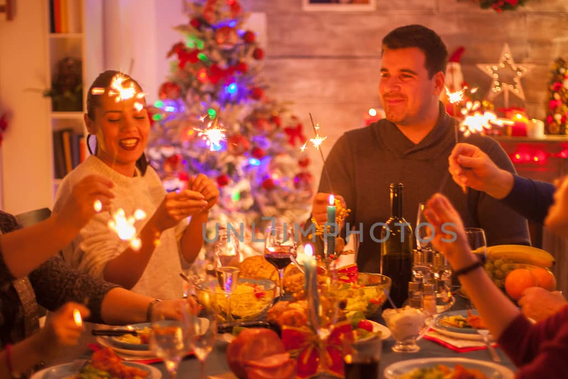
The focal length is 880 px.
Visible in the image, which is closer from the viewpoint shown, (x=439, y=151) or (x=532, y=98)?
(x=439, y=151)

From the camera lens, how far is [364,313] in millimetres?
2488

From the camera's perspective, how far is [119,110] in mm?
3048

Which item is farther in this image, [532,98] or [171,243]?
[532,98]

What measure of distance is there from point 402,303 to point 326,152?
11.8 feet

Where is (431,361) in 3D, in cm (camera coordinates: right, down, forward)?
(34, 40, 204)

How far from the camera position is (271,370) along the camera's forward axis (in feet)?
6.27

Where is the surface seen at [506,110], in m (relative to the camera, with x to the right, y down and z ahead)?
(1.39, -0.50, 5.51)

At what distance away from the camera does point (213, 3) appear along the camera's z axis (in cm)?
587

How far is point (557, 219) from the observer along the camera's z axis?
1.72m

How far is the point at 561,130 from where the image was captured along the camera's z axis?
5.50 m

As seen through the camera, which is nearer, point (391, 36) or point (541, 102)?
point (391, 36)

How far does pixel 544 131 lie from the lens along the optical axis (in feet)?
18.5

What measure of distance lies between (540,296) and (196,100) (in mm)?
3915

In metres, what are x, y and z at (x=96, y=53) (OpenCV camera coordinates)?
(-1.23, -0.89, 5.93)

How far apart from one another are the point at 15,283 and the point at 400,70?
1778 mm

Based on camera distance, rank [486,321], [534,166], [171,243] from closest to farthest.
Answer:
[486,321] → [171,243] → [534,166]

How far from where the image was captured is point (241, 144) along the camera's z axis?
581 cm

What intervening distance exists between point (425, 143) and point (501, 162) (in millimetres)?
318

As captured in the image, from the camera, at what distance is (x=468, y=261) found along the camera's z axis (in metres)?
1.91

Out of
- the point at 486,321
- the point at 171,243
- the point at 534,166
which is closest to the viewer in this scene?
the point at 486,321

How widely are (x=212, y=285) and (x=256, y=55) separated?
11.9 ft

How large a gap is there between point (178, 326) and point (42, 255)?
0.51 metres
